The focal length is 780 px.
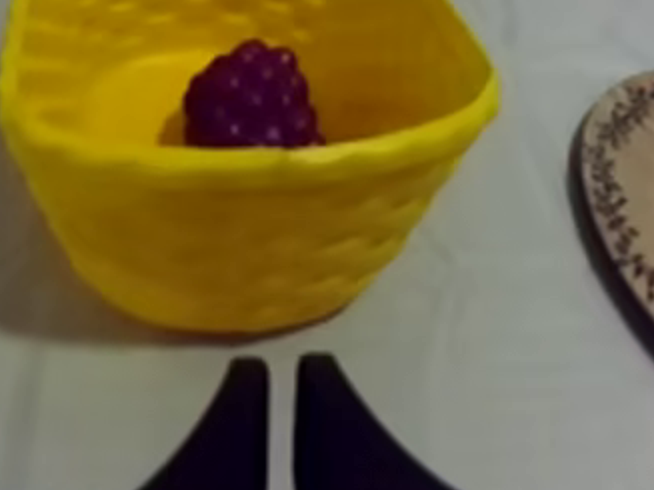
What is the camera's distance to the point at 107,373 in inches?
12.17

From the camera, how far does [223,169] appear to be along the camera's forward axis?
0.786 feet

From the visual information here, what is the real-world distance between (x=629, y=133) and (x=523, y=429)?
0.232m

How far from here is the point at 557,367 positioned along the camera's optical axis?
347 mm

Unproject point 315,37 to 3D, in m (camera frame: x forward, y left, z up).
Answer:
(0.449, 0.006, 0.123)

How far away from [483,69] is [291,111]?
0.101m

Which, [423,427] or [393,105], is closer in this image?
[423,427]

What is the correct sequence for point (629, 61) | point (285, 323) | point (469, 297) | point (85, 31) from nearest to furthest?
point (285, 323), point (469, 297), point (85, 31), point (629, 61)

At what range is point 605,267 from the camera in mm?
395

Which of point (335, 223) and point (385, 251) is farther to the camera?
point (385, 251)

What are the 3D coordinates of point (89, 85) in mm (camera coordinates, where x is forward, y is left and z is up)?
(418, 134, 91)

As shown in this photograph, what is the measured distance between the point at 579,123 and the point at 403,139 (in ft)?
0.858

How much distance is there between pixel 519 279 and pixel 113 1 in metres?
0.269

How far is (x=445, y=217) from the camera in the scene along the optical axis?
402 mm

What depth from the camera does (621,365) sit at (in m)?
0.352

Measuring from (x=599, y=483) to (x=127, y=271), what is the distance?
0.705ft

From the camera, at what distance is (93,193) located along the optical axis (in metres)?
0.248

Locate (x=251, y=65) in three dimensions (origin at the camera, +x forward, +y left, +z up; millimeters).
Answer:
(364, 36, 86)

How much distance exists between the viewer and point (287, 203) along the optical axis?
0.841ft

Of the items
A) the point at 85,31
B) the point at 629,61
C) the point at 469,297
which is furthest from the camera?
the point at 629,61

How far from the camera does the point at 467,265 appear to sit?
1.252ft

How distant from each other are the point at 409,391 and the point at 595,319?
4.33 inches

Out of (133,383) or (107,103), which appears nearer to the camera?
(133,383)
